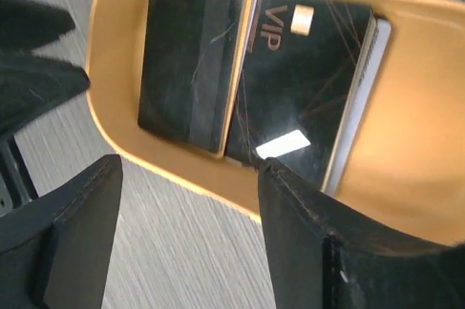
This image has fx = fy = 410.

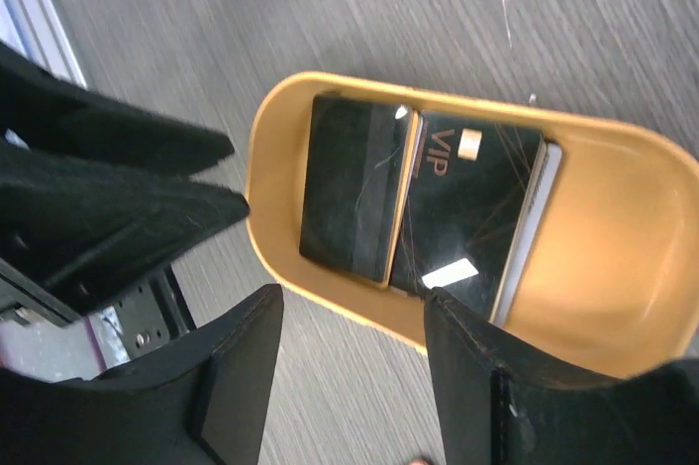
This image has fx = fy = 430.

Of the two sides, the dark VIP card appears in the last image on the right.
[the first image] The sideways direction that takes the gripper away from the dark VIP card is left.
